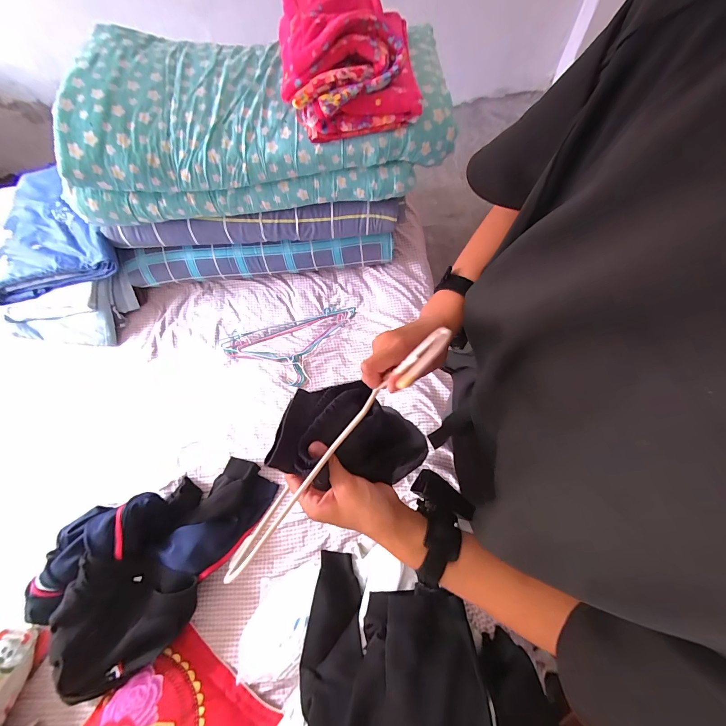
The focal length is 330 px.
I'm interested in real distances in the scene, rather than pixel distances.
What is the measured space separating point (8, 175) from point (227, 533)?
8.142ft

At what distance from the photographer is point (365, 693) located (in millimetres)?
645

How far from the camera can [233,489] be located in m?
0.87

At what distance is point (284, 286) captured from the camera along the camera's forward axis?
115.3 centimetres

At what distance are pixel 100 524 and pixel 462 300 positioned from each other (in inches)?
36.81

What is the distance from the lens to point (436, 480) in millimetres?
372

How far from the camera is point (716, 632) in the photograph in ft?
0.48

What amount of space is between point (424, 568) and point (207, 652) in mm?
816

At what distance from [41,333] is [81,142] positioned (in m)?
0.70

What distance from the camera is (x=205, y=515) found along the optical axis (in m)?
0.82

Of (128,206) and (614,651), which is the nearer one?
(614,651)

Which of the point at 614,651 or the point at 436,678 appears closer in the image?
the point at 614,651

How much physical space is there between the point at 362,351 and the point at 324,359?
121 mm

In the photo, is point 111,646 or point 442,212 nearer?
point 111,646

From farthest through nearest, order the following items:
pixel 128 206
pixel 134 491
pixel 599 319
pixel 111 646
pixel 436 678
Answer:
pixel 134 491
pixel 128 206
pixel 111 646
pixel 436 678
pixel 599 319

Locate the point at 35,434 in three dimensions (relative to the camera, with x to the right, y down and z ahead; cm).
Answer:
(-106.1, 23.1, 107.1)

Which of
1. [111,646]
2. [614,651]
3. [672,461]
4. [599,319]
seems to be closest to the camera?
[672,461]

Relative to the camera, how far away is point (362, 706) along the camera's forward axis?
2.061 ft

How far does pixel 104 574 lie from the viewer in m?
0.74

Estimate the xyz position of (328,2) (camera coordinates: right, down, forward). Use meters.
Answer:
(-0.076, -0.805, 0.739)

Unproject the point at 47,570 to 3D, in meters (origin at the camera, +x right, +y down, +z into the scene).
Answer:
(-0.716, 0.471, 0.751)

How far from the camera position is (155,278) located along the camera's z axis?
1087 mm

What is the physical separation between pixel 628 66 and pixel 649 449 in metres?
0.20
